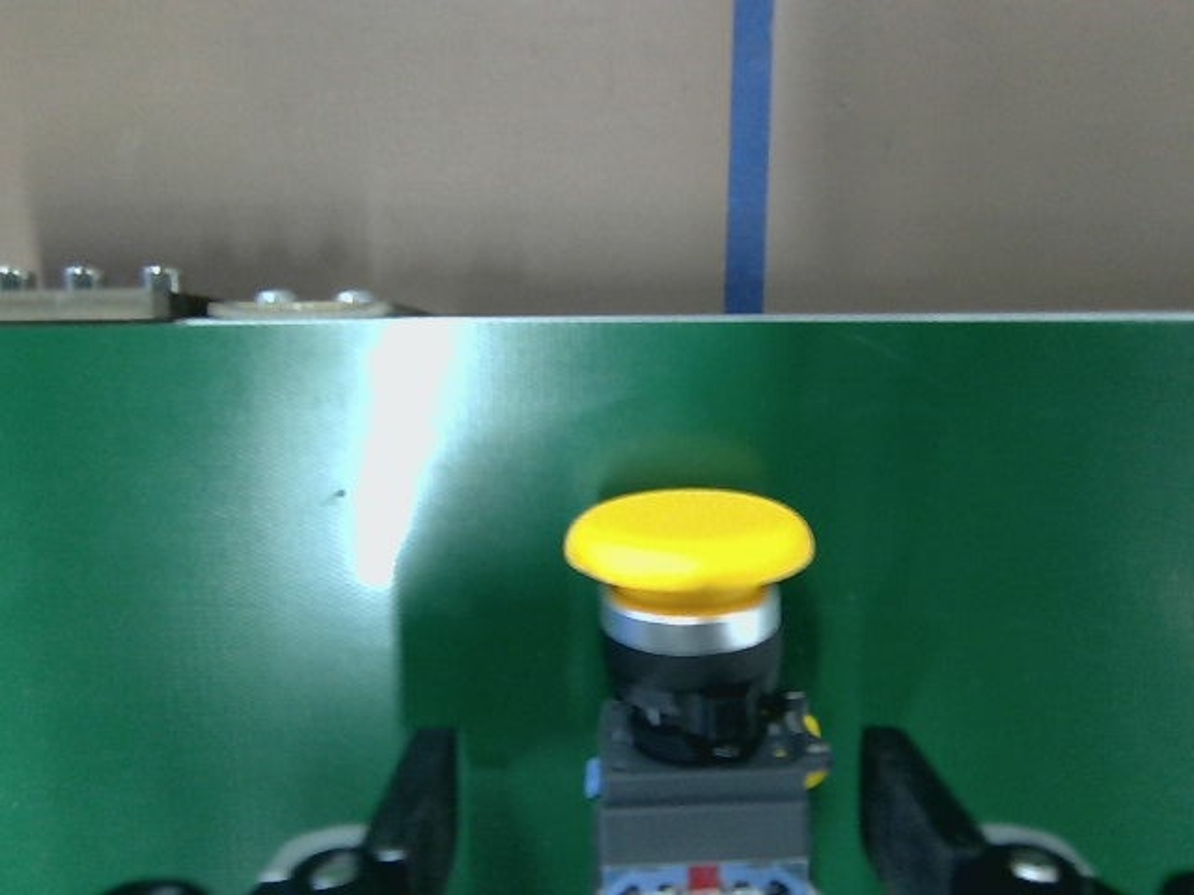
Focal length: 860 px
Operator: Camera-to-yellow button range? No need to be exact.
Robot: About 135 millimetres.
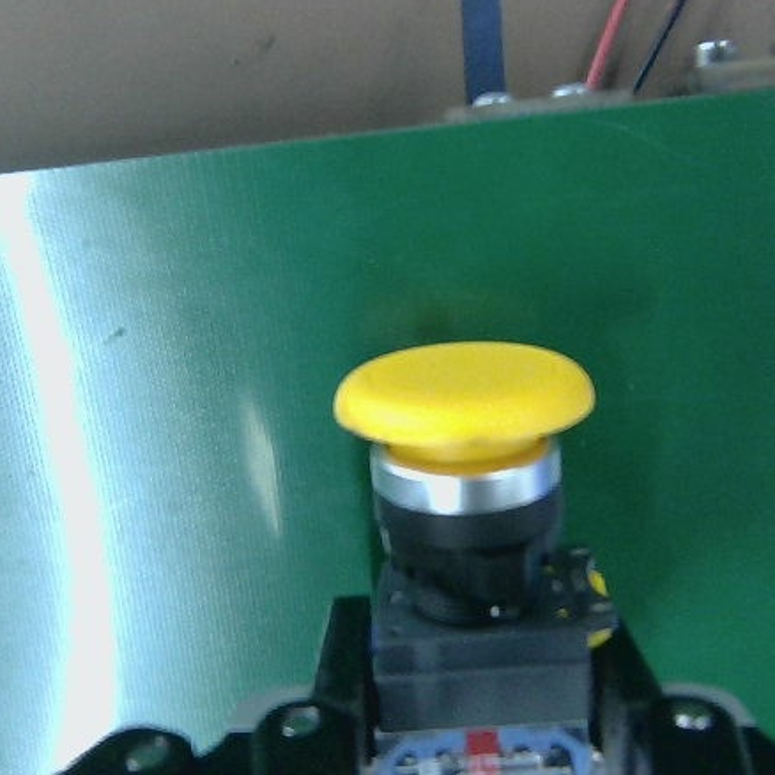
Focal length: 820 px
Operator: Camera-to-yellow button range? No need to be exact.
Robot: About 130 millimetres.
